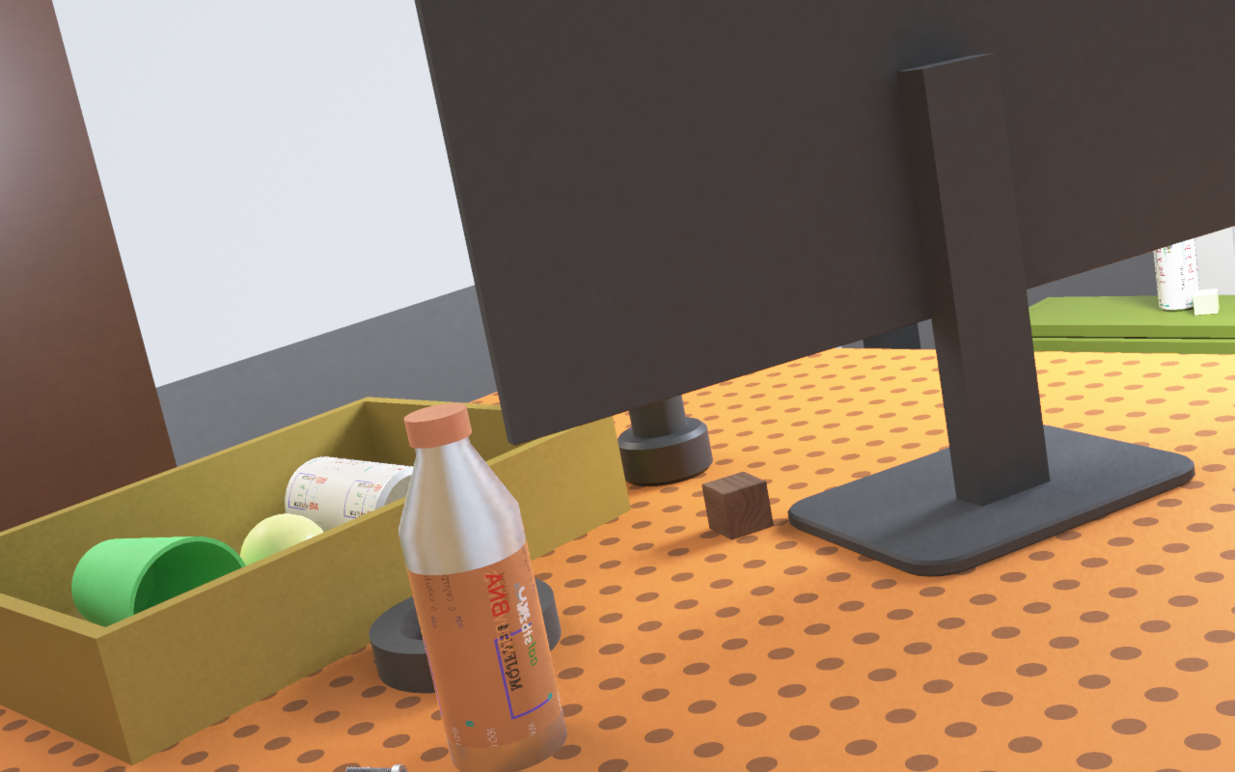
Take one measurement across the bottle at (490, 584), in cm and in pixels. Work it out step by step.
Real size ≈ 5.8 cm
Edge pixels: (414, 601), (533, 575)
Size in pixels = √((533 - 414)² + (601 - 575)²) = 122 px
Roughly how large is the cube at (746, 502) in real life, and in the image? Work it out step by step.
Real size ≈ 4.3 cm
Edge pixels: (707, 514), (768, 496)
Size in pixels = √((768 - 707)² + (514 - 496)²) = 64 px
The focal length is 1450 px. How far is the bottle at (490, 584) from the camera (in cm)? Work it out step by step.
Depth = focal length · real size / size in pixels = 1450 · 5.8 / 122 = 68.9 cm
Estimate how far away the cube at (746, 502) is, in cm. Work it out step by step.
Depth = focal length · real size / size in pixels = 1450 · 4.3 / 64 = 97.4 cm
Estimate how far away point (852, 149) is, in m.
0.85
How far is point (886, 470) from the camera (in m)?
1.00
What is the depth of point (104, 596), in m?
0.89
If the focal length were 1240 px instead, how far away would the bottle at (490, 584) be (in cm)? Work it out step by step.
Depth = focal length · real size / size in pixels = 1240 · 5.8 / 122 = 59.0 cm
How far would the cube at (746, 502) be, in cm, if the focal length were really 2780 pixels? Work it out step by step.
Depth = focal length · real size / size in pixels = 2780 · 4.3 / 64 = 186.8 cm
